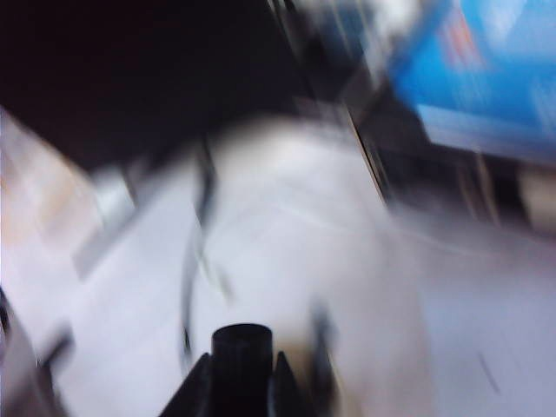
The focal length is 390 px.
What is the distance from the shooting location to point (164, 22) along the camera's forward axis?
0.389 metres

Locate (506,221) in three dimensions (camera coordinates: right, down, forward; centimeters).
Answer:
(17.0, 1.1, 30.2)

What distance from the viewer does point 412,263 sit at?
36.0cm

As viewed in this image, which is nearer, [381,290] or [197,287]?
[381,290]

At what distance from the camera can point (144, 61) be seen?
1.393 ft

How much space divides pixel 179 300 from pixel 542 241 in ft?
1.203

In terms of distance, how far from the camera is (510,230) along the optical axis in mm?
338

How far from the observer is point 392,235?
1.266ft

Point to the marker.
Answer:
(241, 343)

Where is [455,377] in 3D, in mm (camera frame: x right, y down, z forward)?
(127, 125, 292)

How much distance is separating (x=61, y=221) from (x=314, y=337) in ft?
1.776

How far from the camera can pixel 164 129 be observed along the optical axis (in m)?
0.505

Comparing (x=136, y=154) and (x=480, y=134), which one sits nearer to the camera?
(x=480, y=134)

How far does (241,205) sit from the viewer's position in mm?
508

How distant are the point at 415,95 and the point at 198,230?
0.329 meters

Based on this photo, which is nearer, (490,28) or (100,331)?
(490,28)

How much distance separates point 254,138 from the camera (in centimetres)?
58.3

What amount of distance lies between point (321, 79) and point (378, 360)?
0.411m
